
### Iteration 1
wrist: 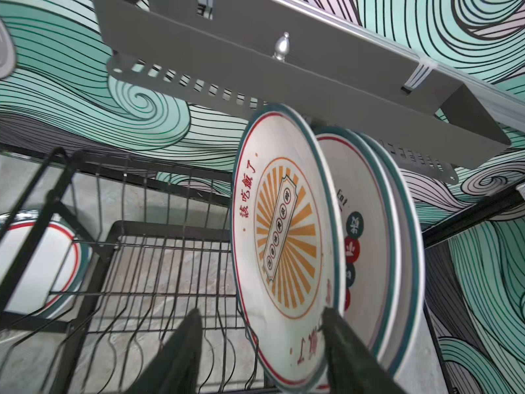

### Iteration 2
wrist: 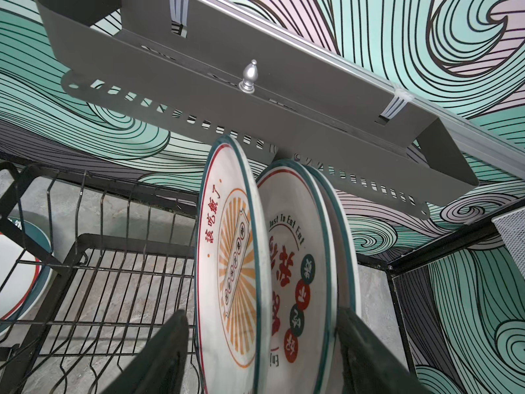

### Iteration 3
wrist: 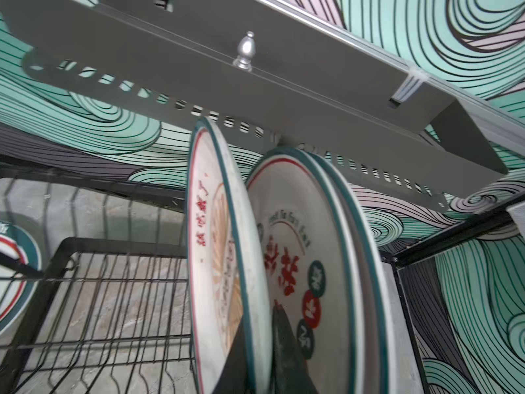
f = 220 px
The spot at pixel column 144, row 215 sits forty-five centimetres from the camera.
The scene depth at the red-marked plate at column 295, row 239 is thirteen centimetres.
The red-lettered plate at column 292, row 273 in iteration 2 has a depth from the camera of fifteen centimetres.
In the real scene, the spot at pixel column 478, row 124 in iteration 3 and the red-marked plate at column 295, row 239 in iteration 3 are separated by thirty-three centimetres, point to point.
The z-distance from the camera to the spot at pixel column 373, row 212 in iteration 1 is fourteen centimetres.
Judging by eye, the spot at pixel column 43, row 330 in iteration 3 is thirty-two centimetres from the camera.
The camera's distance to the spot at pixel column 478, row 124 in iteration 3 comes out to twenty-nine centimetres.
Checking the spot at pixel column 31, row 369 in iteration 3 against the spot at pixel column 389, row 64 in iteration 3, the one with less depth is the spot at pixel column 389, row 64 in iteration 3.
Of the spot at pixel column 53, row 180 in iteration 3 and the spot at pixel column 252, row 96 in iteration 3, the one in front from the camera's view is the spot at pixel column 252, row 96 in iteration 3.
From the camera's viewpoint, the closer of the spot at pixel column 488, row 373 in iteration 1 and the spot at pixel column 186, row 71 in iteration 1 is the spot at pixel column 186, row 71 in iteration 1.
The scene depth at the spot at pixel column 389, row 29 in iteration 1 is twenty-eight centimetres.
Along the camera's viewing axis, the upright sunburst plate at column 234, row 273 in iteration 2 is seventeen centimetres out.
